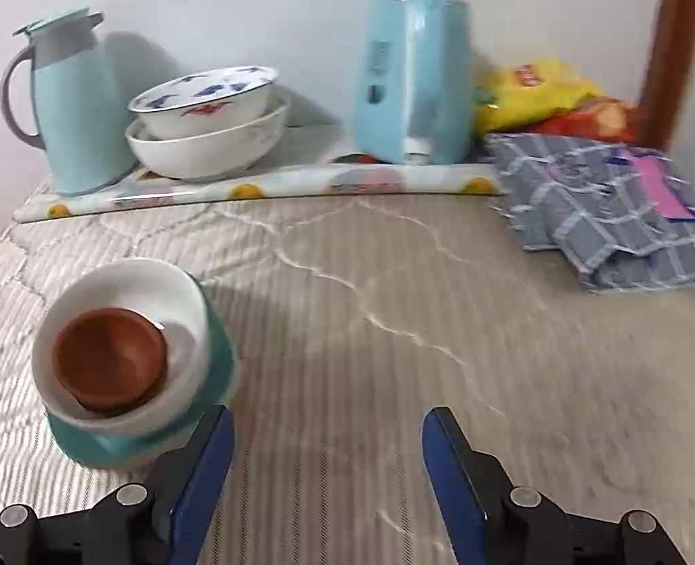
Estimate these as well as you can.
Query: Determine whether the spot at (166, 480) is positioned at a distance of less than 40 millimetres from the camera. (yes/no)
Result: No.
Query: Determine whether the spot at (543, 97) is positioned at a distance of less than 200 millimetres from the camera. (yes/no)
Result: No.
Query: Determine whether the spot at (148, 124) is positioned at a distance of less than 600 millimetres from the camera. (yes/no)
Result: Yes.
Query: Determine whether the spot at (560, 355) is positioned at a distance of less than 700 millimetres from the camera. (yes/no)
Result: Yes.
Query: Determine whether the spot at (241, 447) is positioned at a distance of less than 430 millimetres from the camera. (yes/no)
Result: Yes.
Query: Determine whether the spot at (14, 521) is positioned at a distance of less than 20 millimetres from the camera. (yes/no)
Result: No.
